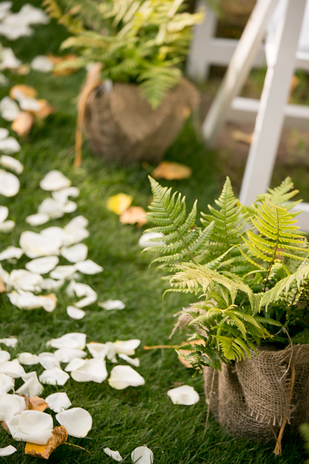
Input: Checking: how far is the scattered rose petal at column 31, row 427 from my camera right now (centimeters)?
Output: 76 centimeters
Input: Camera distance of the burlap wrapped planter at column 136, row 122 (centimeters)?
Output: 113 centimeters
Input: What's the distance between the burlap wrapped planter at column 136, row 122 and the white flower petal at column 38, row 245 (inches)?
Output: 10 inches
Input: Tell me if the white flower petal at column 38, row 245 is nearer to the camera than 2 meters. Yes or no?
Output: yes
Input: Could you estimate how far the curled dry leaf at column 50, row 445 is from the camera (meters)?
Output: 0.75 meters
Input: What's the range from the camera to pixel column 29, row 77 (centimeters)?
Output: 142 centimeters
